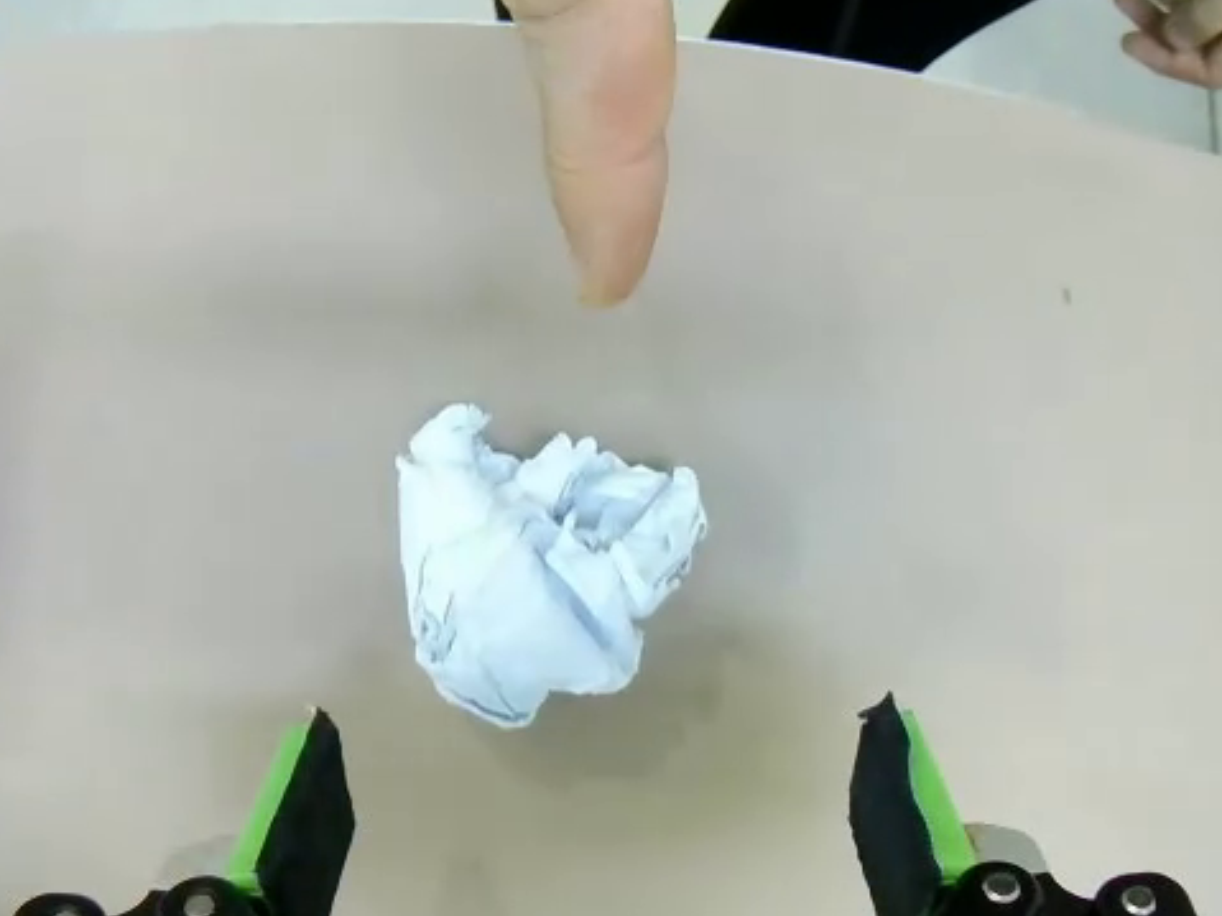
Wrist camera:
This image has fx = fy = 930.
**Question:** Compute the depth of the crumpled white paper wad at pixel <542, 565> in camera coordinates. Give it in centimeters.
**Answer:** The crumpled white paper wad at pixel <542, 565> sits about 16.0 cm away.

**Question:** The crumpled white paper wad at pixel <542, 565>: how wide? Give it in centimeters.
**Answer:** About 4.8 cm, judging by the image.

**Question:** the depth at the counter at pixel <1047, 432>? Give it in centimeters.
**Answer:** Approximately 18.3 cm.

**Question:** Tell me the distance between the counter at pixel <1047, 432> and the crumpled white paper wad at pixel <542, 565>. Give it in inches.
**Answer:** Around 4.6 in, point to point.

